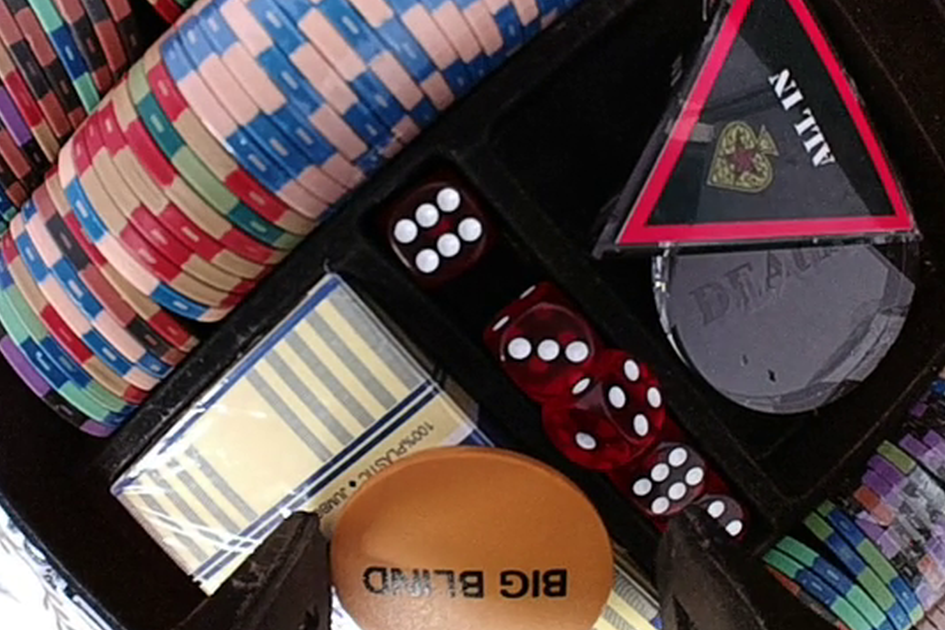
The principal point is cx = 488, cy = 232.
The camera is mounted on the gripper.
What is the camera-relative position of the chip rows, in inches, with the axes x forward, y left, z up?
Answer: [2.8, 0.6, 1.0]
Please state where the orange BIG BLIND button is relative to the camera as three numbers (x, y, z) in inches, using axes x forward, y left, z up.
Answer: [3.5, 0.1, -2.2]
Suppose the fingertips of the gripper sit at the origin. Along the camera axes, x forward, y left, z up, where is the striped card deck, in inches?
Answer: [0.0, 1.5, 0.7]
